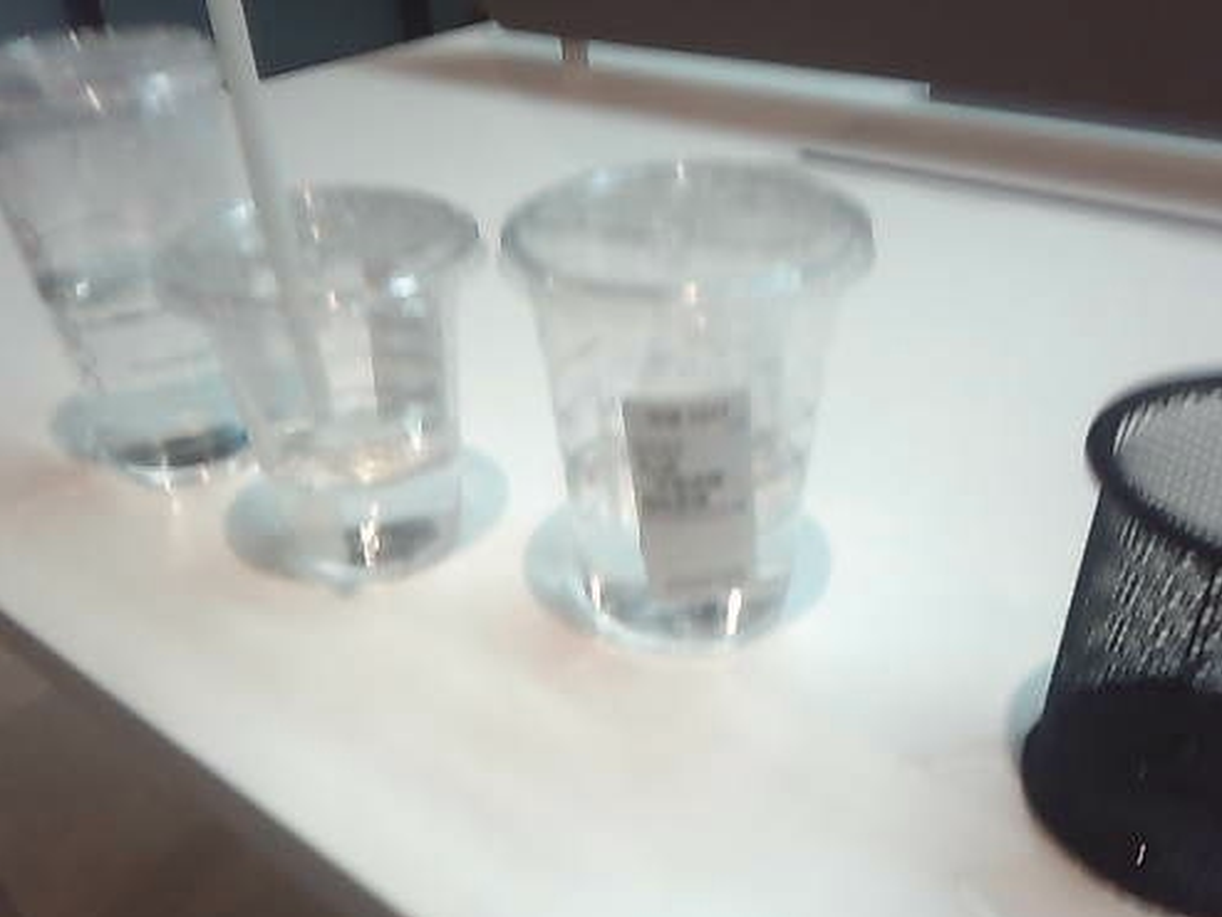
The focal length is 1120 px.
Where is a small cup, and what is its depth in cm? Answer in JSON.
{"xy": [358, 444], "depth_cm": 35.0}
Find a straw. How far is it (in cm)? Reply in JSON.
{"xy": [281, 258], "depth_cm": 30.5}
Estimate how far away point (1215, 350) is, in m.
0.482
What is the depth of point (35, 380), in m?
0.510
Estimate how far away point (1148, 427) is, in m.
0.247
